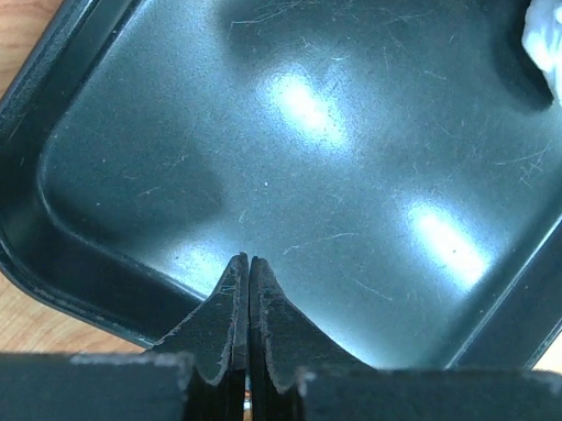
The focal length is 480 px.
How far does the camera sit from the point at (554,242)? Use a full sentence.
In camera coordinates, the point at (554,242) has a depth of 23.7 centimeters.
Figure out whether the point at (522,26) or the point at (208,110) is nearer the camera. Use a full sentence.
Weighing the point at (208,110) against the point at (522,26) for camera distance, the nearer is the point at (208,110).
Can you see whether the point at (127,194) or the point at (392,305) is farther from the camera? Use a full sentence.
Between the point at (127,194) and the point at (392,305), the greater distance from the camera belongs to the point at (392,305).
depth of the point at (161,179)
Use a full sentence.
The camera depth at the point at (161,179) is 15.9 centimeters.
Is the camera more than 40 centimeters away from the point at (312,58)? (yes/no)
no
